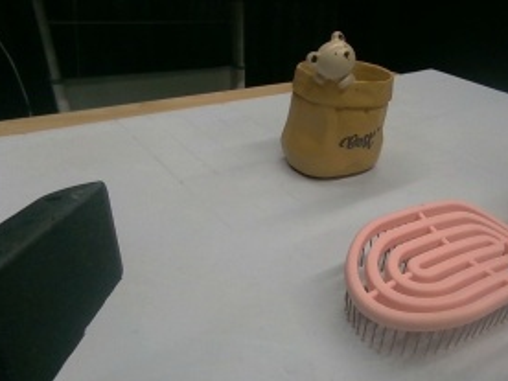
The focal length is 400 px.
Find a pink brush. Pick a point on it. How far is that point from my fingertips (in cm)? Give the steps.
Where the fingertips would meet: at (314, 204), depth ≈ 10.8 cm
Pink brush: at (435, 289), depth ≈ 17.8 cm
Forward = object depth − fingertip depth = 17.8 − 10.8 = 7.0 cm
Right of the fingertips ≈ 5.7 cm
Down from the fingertips ≈ 3.5 cm
Straight-line distance = √(forward² + right² + down²) = √(7.0² + 5.7² + 3.5²) = 9.7 cm
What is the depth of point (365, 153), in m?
0.320
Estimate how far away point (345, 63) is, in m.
0.267
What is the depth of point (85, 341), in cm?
17.7
